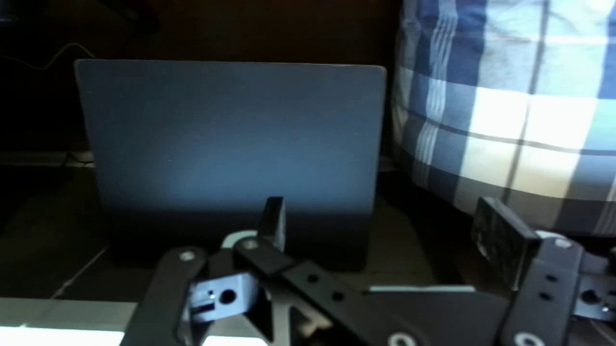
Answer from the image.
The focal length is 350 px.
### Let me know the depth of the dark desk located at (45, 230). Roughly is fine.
Its depth is about 0.73m.

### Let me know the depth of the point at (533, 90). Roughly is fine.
Its depth is about 0.52m.

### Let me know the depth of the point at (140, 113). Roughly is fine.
Its depth is about 0.54m.

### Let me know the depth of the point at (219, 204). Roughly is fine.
Its depth is about 0.60m.

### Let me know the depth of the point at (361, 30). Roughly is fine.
Its depth is about 1.04m.

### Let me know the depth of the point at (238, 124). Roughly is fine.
Its depth is about 0.54m.

